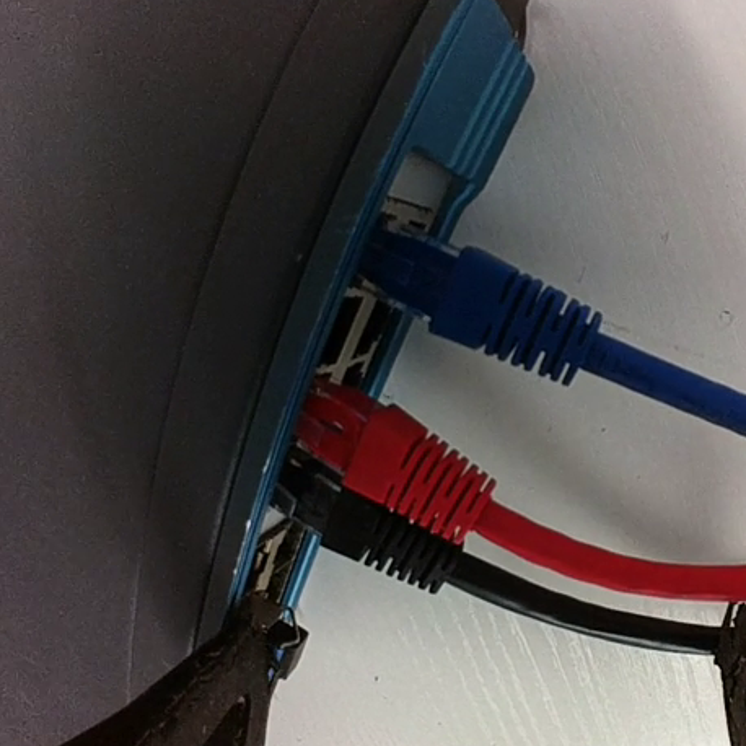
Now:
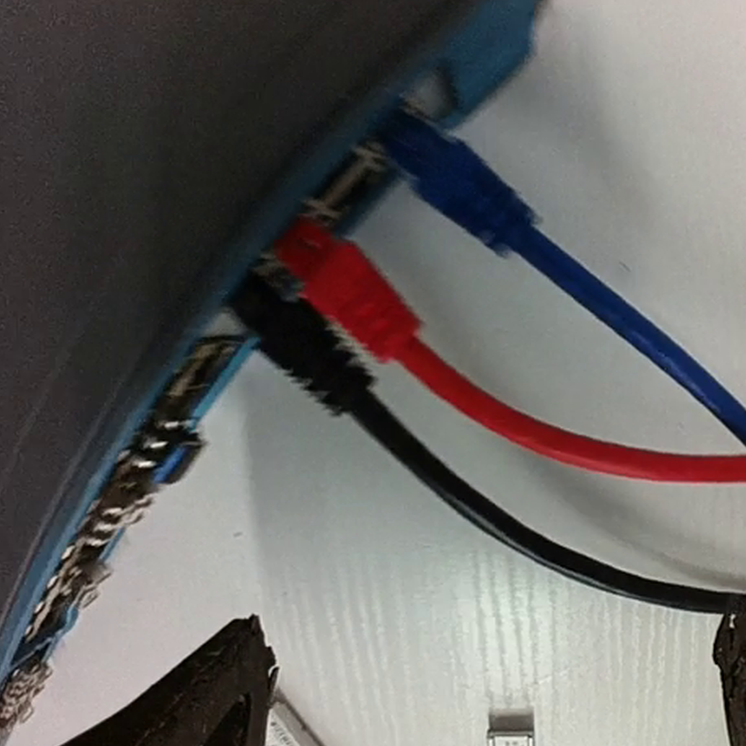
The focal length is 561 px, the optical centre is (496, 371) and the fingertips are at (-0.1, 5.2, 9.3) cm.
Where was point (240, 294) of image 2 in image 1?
[282, 492]
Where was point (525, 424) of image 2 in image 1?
[642, 569]
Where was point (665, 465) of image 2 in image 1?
out of view
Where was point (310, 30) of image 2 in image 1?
[231, 178]
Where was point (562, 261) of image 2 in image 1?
[647, 365]
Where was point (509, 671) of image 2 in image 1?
out of view
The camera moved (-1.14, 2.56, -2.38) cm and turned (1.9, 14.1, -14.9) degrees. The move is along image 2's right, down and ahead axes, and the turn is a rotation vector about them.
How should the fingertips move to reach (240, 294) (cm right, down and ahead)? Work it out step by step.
In image 1: (282, 492)
Lens distortion: large, but it mostly cancels out here
Without the rotation = (282, 492) rotated by (-1.9, -14.1, 14.9) degrees = (71, 443)
Disparity in x = 71 - 240 = -169 px
Pixels from centre = 71 - 496 = -425 px
Depth = (focal length * move right - pixels from centre * move ahead) / disparity = (561 * (-1.14) - (-425) * (-2.38)) / (-169) = (-639.54 - 1011.5) / (-169) = -1651.04 / (-169) = 9.8 cm
Right of the camera ≈ -4.8 cm
Down from the camera ≈ -1.5 cm
From the fingertips = (right, down, depth) - fingertips = (-4.8, -1.5, 9.8) - (-0.1, 5.2, 9.3) = (-4.7, -6.7, 0.5) cm
Between the fingers? no
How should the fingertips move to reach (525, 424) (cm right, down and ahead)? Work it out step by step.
In image 1: (642, 569)
Lens distortion: large, but it mostly cancels out here
Without the rotation = (642, 569) rotated by (-1.9, -14.1, 14.9) degrees = (446, 599)
Disparity in y = 599 - 424 = 175 px
Pixels from centre = 599 - 371 = 228 px
Depth = (focal length * move down - pixels from centre * move ahead) / disparity = (561 * 2.56 - 228 * (-2.38)) / 175 = (1436.16 - (-542.64)) / 175 = 1978.8 / 175 = 11.3 cm
Right of the camera = (x - centre x) * depth / focal length = (525 - 496) * 11.3 / 561 = 0.6 cm
Down from the camera = (y - centre y) * depth / focal length = (424 - 371) * 11.3 / 561 = 1.1 cm
From the fingertips = (right, down, depth) - fingertips = (0.6, 1.1, 11.3) - (-0.1, 5.2, 9.3) = (0.7, -4.1, 2.0) cm
Between the fingers? no
